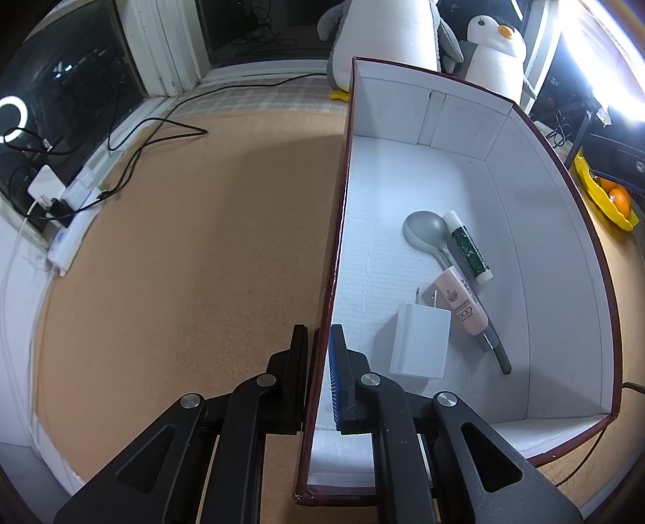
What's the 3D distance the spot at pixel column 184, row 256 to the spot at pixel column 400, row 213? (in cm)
20.1 cm.
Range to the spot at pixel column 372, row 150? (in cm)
25.3 cm.
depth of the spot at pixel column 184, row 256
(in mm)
201 mm.
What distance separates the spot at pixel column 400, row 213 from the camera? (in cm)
21.4 cm.
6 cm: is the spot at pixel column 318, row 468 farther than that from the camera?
Yes.
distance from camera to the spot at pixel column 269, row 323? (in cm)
17.5 cm.
